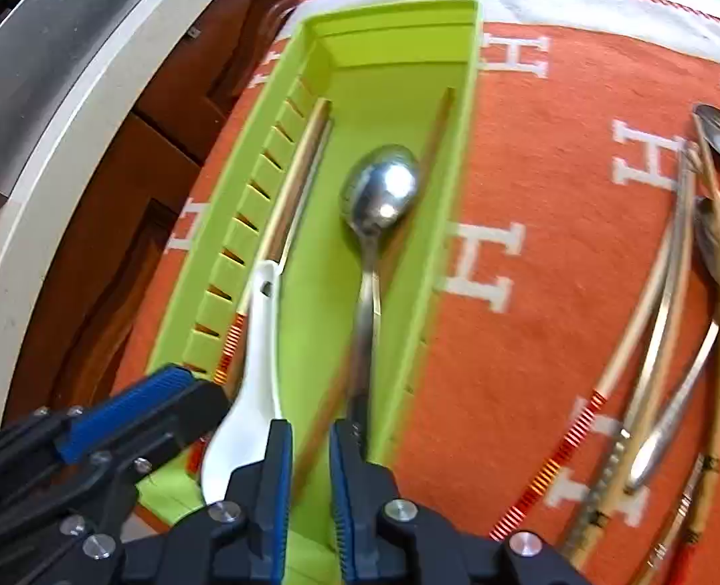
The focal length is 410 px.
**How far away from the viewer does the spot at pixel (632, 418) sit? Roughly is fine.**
13 centimetres

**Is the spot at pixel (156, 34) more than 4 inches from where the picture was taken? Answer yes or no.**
yes

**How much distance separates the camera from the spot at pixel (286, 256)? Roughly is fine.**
22 centimetres

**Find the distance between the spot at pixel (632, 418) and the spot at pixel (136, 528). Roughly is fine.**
27 centimetres

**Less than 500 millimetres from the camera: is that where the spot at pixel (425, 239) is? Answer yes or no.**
yes

